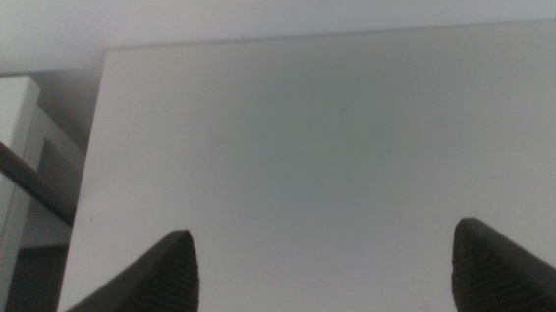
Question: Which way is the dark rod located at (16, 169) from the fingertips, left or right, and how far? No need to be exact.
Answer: left by 26 centimetres

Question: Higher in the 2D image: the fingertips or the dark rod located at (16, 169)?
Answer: the dark rod located at (16, 169)

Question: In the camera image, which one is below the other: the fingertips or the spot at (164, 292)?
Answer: the spot at (164, 292)

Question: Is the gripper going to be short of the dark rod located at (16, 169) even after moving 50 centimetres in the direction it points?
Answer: no

